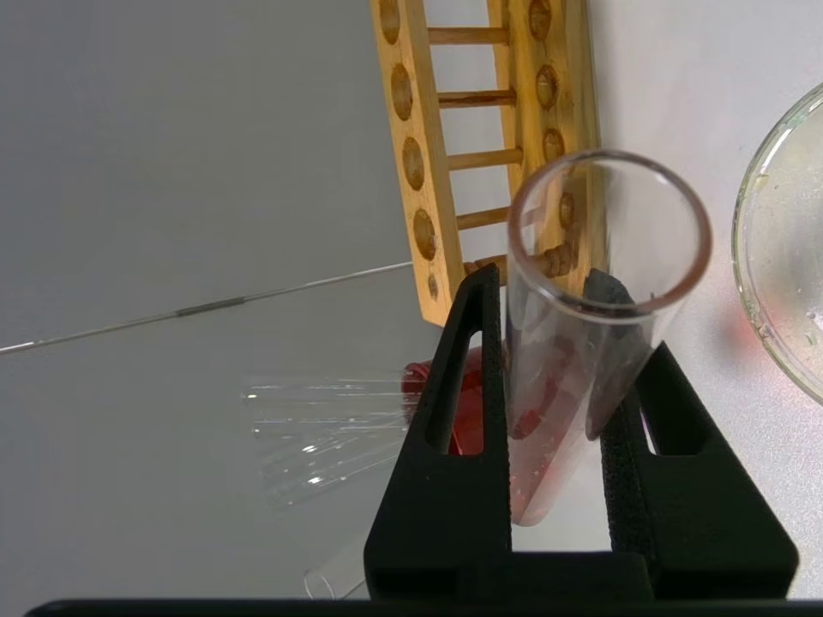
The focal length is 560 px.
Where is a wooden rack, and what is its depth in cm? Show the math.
Position in the image: (537, 32)
Opposite edges: (397, 163), (597, 145)
Apparent size = √((597 − 397)² + (163 − 145)²) = 201 px
Real size ≈ 9.3 cm
Depth = focal length × real size / apparent size = 560 × 9.3 / 201 = 25.9 cm
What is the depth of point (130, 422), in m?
0.379
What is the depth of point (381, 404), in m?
0.469
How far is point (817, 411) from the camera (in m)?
0.195
